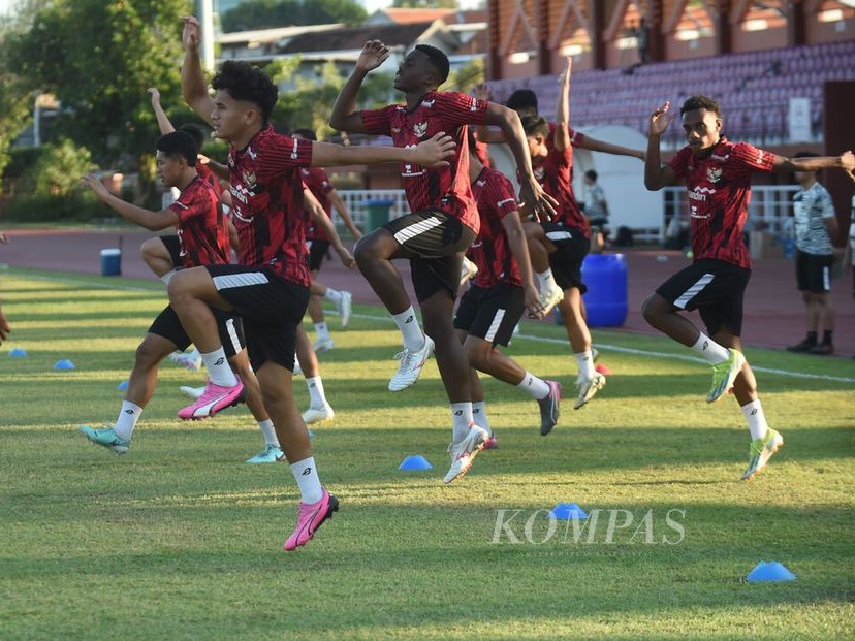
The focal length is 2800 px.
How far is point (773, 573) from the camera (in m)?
12.117
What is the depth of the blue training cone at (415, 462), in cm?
1742.2
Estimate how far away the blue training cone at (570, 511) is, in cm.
1457.0
